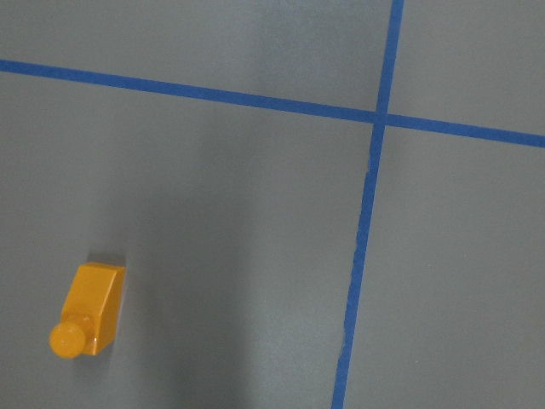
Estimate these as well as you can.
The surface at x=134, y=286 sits 13.4 in from the camera.
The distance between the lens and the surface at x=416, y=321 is 13.5 in.
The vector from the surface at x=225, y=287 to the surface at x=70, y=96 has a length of 8.4 in.
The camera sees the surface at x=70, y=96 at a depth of 13.3 in.
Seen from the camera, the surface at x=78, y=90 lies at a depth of 13.3 in.
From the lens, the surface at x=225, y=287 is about 13.4 in away.
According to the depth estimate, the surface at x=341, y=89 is 13.4 in from the camera.
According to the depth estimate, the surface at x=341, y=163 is 13.4 in from the camera.
